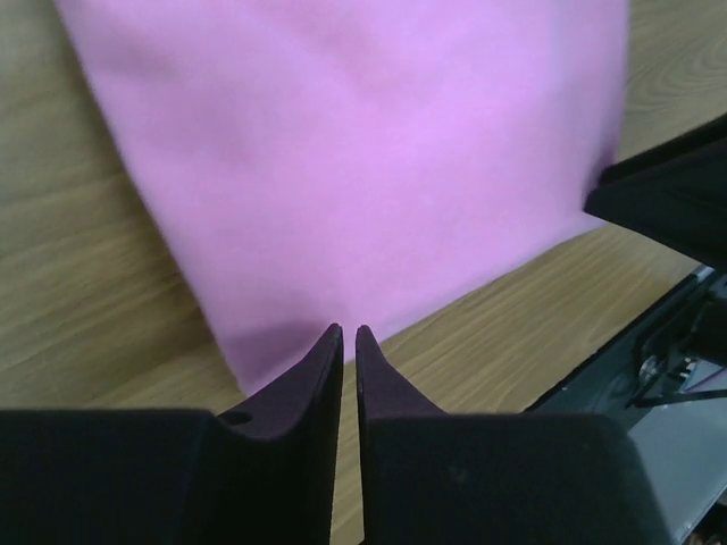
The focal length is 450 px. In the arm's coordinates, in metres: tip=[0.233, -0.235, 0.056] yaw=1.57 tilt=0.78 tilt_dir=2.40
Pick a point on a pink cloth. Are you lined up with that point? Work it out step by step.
Pink cloth: at (364, 170)
Where the gripper would land if it went straight down: (309, 307)
Error right in the image ≈ 0.024 m
Error up in the image ≈ 0.051 m
Image right, in the arm's axes = (cos(yaw), sin(yaw)) = (cos(1.57), sin(1.57)) = (0.001, 1.000)
Image up, in the arm's axes = (-sin(yaw), cos(yaw)) = (-1.000, 0.001)
Move = error right × image right + error up × image up = 0.024 × (0.001, 1.000) + 0.051 × (-1.000, 0.001) = (-0.051, 0.024) m
Target = tip + move = (0.233, -0.235) + (-0.051, 0.024) = (0.182, -0.211) m
Distance to move = √((-0.051)² + 0.024²) = 0.056 m
Lined up (within 0.02 m)? 0.056 ≥ 0.02, so no
